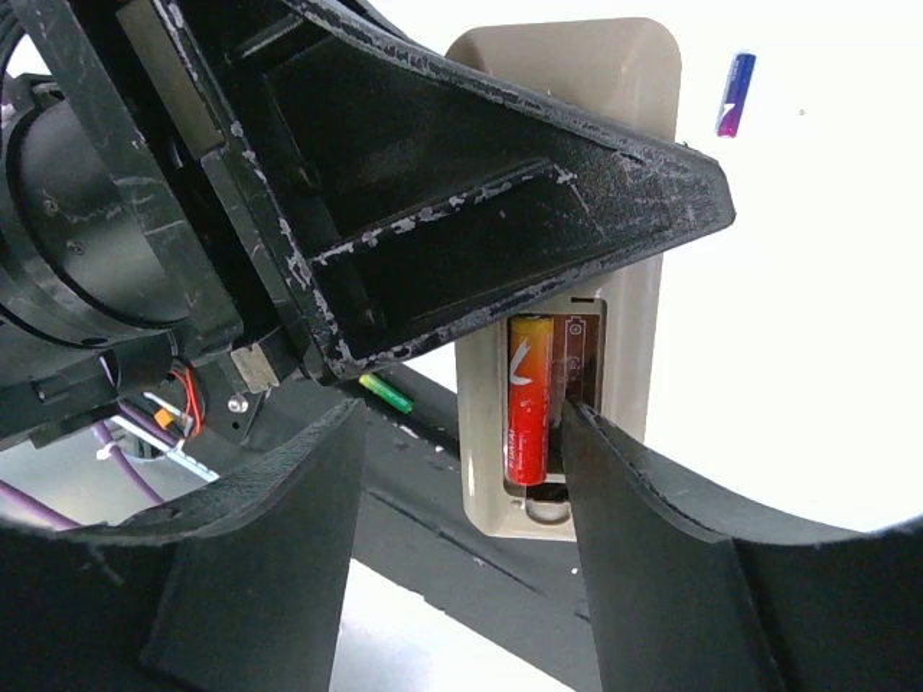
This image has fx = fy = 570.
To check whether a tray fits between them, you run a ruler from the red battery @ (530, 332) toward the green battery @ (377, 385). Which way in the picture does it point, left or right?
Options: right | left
left

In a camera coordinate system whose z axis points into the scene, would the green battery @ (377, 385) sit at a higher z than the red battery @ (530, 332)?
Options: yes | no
yes

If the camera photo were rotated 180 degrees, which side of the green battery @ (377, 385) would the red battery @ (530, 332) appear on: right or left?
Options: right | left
left

